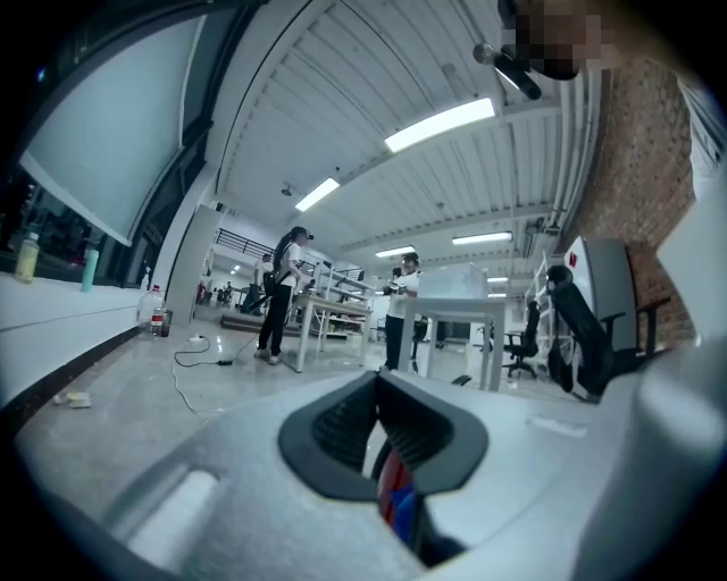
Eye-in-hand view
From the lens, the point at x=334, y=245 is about 499.6 cm away.
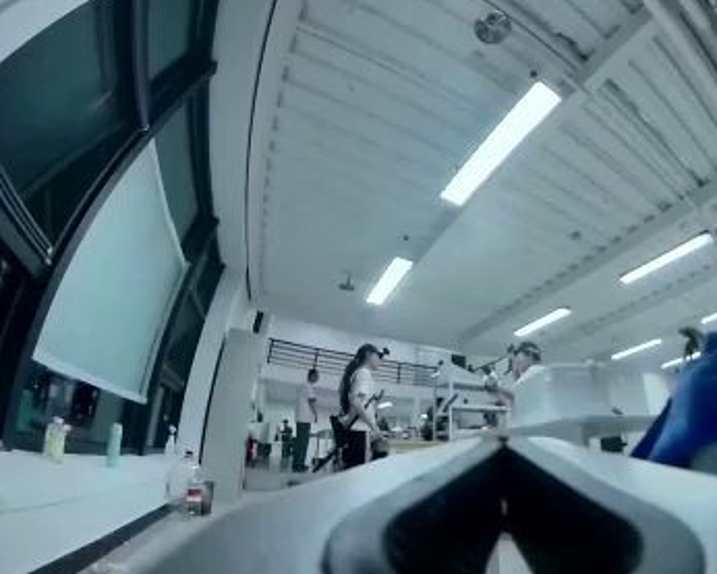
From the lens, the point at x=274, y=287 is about 488.7 cm away.
